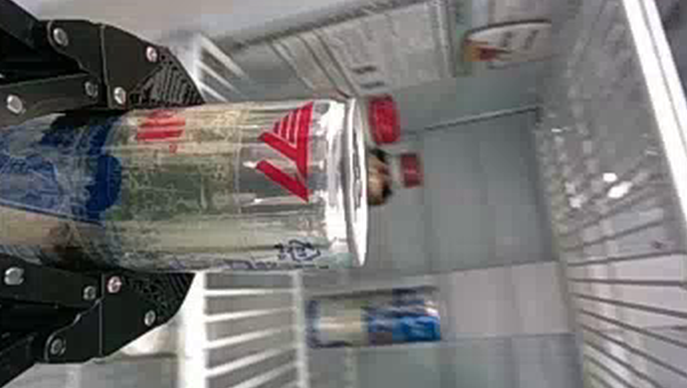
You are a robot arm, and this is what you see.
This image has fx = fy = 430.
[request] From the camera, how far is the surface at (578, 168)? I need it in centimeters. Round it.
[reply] about 42cm
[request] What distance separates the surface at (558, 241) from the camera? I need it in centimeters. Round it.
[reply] about 52cm
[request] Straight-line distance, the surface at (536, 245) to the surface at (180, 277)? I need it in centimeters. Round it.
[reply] about 49cm
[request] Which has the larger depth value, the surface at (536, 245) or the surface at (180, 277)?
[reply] the surface at (536, 245)
